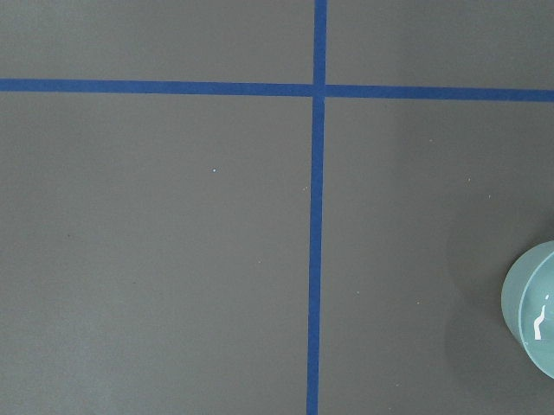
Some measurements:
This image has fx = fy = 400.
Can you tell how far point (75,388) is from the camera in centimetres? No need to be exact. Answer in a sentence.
Looking through the camera, point (75,388) is about 35 cm away.
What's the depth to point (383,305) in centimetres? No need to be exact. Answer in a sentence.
Relative to the camera, point (383,305) sits at a depth of 35 cm.
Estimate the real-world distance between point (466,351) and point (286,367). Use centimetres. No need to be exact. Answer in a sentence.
Point (466,351) and point (286,367) sit about 16 cm from each other.
